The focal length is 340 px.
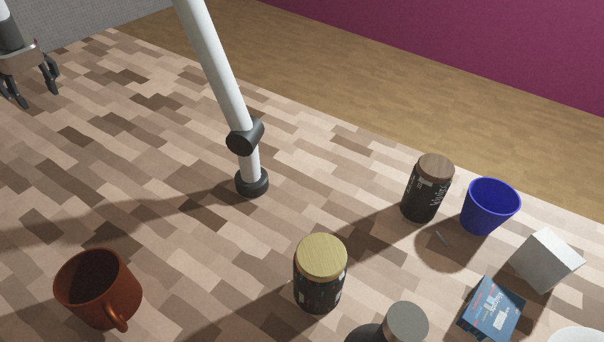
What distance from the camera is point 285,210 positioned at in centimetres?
68.1

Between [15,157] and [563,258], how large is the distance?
1.093m

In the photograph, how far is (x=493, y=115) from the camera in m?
2.301

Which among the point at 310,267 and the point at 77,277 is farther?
the point at 77,277

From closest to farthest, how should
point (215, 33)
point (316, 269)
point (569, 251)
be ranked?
point (316, 269) → point (215, 33) → point (569, 251)

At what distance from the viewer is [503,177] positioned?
191.4 centimetres

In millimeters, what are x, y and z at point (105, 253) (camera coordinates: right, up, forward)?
(-301, -126, 520)

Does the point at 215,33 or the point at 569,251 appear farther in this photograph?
the point at 569,251

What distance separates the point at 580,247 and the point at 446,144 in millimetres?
1533

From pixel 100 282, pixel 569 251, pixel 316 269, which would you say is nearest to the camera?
pixel 316 269

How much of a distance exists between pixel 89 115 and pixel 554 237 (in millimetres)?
1043

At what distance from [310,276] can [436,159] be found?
0.313 m

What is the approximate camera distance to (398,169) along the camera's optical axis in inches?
30.05

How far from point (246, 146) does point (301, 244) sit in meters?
0.210

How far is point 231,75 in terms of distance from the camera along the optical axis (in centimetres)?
53.2

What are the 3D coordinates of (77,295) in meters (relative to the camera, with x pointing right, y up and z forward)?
(-0.347, -0.192, 0.525)

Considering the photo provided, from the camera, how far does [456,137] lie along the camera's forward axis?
213.8cm

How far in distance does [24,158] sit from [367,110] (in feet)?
6.322

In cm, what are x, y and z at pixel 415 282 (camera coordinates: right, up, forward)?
(19.5, -19.1, 58.2)

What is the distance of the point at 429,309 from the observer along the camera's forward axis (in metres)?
0.550

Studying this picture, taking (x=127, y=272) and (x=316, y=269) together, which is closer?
(x=316, y=269)

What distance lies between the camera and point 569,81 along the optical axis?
2.305 metres

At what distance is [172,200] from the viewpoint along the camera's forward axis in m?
0.693
